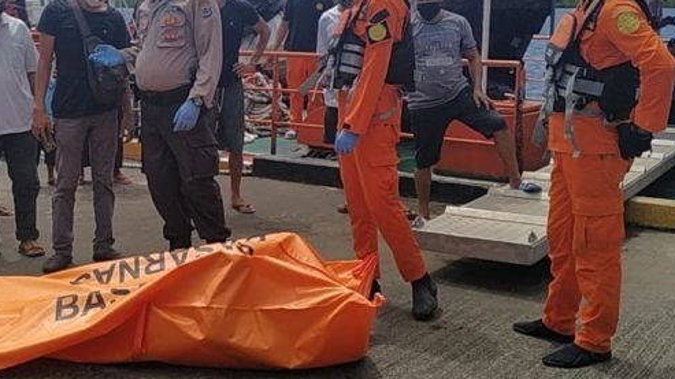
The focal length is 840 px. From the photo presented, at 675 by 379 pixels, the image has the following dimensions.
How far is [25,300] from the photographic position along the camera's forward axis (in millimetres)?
3957

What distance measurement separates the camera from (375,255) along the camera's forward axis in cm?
431

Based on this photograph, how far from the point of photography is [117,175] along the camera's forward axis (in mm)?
7747

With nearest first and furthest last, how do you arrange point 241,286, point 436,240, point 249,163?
1. point 241,286
2. point 436,240
3. point 249,163

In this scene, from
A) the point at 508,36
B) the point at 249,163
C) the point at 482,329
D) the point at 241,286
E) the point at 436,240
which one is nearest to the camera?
the point at 241,286

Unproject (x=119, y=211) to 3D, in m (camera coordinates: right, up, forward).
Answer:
(-1.84, -0.19, 6.94)

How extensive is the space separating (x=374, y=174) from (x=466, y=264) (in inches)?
63.1

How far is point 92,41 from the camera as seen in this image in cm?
517

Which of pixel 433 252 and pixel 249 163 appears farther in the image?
pixel 249 163

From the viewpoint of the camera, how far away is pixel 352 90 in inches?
173

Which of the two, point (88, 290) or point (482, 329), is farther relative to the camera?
point (482, 329)

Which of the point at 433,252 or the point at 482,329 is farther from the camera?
the point at 433,252

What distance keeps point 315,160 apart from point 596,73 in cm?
455

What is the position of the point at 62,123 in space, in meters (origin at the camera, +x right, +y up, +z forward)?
(-1.79, 0.42, 5.27)

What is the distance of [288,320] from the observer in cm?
360

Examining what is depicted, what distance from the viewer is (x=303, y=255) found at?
392 cm

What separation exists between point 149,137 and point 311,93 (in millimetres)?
3588

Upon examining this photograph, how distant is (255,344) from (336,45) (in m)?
1.81

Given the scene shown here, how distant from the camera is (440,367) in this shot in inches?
155

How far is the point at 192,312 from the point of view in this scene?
11.8 ft

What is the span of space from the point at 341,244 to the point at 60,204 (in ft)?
6.57

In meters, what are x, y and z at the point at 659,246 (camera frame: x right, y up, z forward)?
(2.25, -0.39, 6.19)

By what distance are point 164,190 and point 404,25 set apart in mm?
1830
